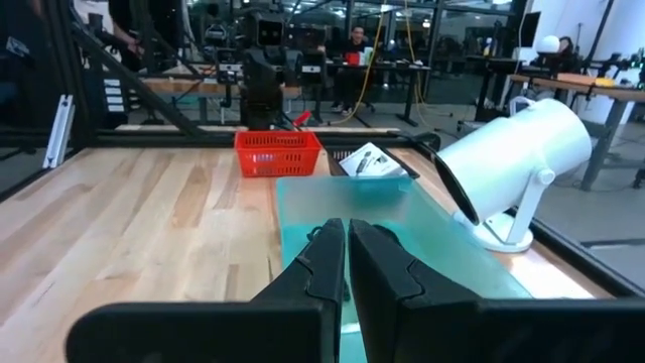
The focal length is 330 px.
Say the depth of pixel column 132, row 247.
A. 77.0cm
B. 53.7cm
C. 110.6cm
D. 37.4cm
D.
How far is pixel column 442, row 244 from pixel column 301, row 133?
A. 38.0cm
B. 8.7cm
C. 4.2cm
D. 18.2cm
A.
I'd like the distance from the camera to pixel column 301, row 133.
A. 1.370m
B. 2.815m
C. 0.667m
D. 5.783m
C.
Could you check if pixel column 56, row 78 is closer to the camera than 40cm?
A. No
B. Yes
A.
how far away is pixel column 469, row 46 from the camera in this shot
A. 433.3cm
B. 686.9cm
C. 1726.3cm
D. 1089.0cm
A.
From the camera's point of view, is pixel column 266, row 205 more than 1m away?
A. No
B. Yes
A.
